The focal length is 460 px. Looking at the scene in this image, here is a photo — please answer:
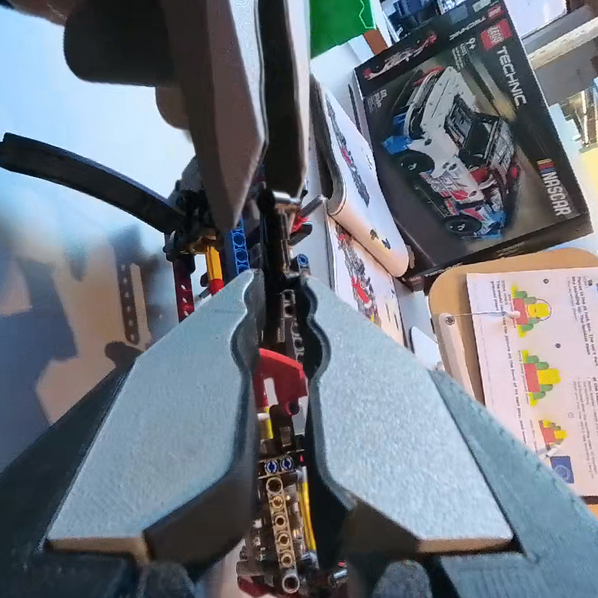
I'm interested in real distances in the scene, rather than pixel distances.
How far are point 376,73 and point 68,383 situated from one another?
85.6 cm

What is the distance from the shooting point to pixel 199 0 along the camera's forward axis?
0.114 metres

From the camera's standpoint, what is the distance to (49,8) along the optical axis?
6.59 inches

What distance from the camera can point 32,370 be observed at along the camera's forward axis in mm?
202

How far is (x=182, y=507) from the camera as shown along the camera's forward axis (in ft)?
0.215

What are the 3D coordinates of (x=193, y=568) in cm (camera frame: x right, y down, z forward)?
(-1.6, 4.1, 6.7)

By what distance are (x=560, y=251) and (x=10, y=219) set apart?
644 millimetres

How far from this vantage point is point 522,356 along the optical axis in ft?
1.952

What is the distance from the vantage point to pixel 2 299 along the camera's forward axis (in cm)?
20.2

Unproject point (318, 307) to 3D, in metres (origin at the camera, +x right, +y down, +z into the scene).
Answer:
(0.005, 0.003, 0.117)

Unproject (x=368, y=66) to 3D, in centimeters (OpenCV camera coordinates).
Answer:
(12.8, -43.2, 90.4)

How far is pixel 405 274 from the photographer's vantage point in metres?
0.743

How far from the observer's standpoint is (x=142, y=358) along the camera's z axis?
0.316ft

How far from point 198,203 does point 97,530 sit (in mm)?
190

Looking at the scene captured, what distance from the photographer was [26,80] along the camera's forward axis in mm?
252
